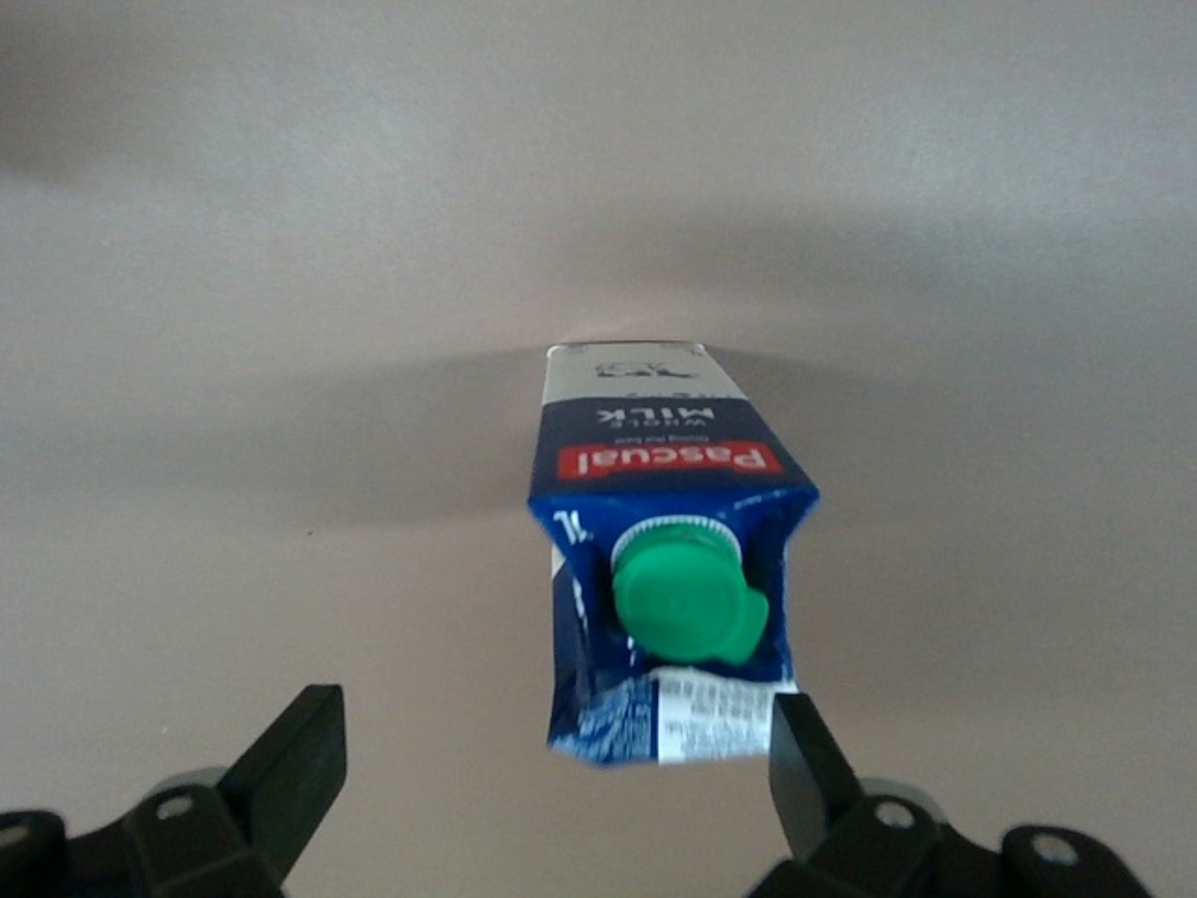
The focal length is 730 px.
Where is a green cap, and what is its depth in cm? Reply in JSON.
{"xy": [687, 607], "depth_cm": 16.7}
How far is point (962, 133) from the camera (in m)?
0.325
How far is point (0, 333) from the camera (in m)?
0.331
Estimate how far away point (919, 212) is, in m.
0.336
